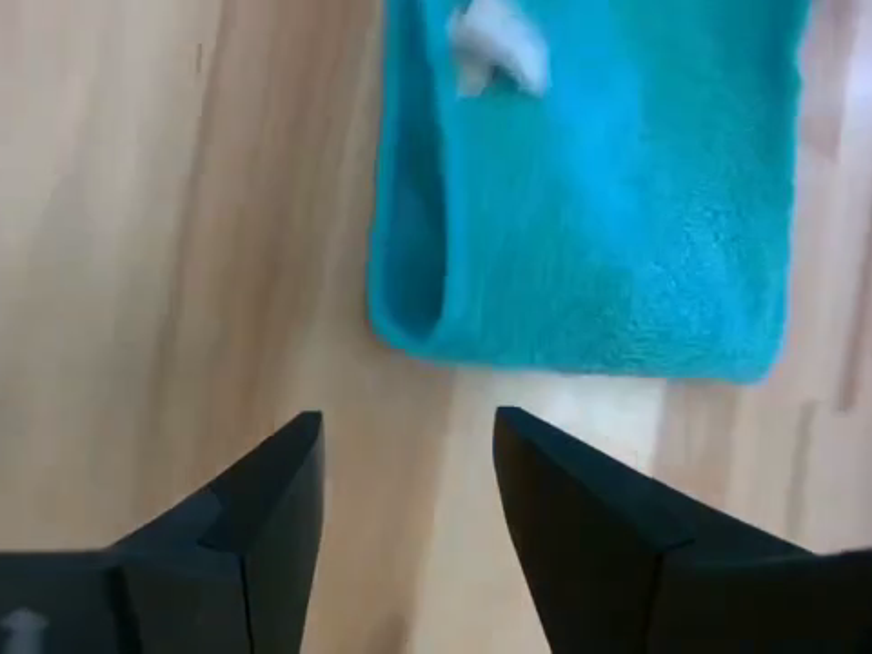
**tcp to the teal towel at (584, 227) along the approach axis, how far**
Approx. 4.9 cm

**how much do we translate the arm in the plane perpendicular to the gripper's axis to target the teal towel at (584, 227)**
4.7 cm right; 3.0 cm up

